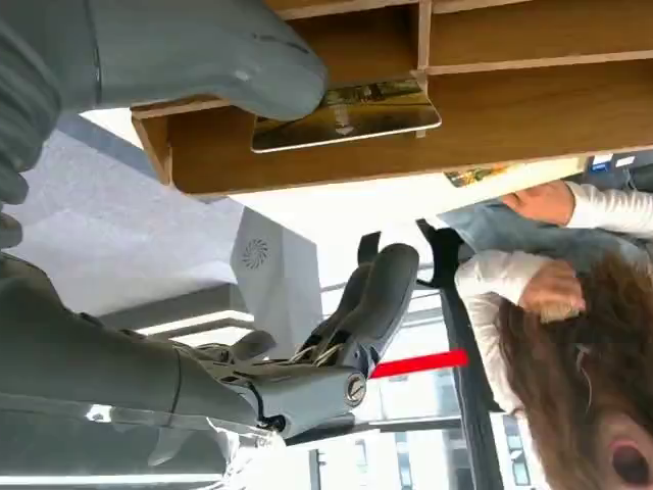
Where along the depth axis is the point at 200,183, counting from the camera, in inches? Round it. 6
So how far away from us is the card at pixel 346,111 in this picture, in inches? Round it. 5
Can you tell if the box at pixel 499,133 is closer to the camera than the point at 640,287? Yes.
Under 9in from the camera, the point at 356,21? Yes.
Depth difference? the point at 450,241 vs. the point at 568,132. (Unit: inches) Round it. 38
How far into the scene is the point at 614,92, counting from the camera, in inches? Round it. 7
